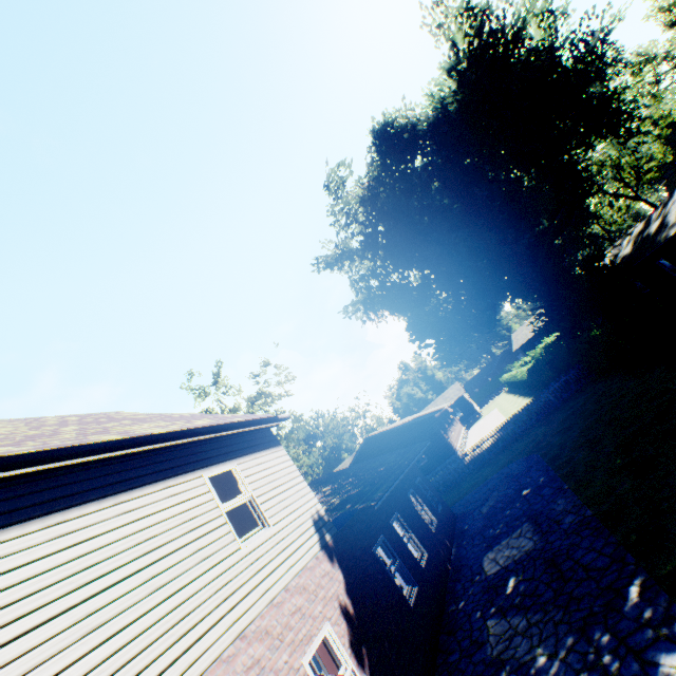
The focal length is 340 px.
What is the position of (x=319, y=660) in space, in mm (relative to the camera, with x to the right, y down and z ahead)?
(-622, 10867, 11383)

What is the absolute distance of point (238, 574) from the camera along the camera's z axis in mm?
5719

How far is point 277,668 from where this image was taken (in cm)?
509

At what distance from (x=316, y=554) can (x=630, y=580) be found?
5.83 meters

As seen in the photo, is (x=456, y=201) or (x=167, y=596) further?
(x=456, y=201)

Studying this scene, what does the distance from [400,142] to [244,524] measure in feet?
90.8

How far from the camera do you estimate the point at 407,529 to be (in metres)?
11.6

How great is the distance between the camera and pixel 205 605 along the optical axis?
496cm

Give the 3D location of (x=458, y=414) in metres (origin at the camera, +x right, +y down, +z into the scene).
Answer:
(22.84, 14.46, 63.84)

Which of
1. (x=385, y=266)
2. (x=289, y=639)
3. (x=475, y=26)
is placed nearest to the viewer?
(x=289, y=639)

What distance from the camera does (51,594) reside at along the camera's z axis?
3.83 m

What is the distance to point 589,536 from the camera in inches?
308

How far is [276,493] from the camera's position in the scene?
25.9 feet

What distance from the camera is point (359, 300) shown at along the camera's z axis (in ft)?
118

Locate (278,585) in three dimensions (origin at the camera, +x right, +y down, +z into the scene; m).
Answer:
(-1.08, 4.50, 6.14)

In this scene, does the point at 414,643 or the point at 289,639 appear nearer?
the point at 289,639

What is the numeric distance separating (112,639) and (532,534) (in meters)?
10.3

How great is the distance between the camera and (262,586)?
19.3ft

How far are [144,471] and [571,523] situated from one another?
10205mm

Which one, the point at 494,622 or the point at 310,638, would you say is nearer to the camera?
the point at 310,638

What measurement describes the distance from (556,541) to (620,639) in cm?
377

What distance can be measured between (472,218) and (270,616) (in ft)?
96.7

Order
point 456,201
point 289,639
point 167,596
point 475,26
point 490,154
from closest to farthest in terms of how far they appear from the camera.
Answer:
point 167,596
point 289,639
point 475,26
point 490,154
point 456,201
